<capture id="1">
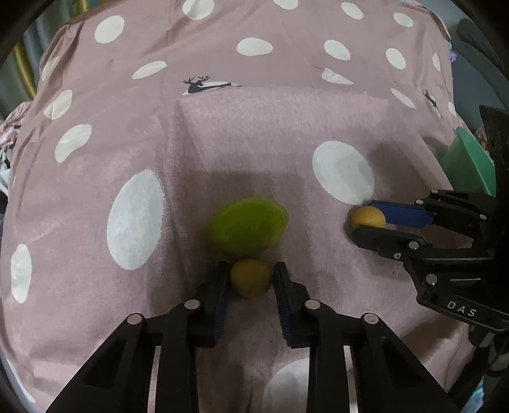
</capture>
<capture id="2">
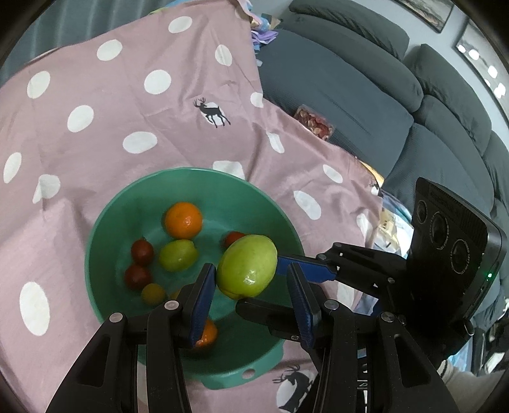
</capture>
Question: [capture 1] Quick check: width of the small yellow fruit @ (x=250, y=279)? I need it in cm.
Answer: 2.3 centimeters.

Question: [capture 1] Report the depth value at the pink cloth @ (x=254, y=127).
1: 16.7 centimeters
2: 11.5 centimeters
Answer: 1

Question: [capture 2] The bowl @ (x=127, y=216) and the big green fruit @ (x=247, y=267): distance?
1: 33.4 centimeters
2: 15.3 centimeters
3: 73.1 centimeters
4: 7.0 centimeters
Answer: 2

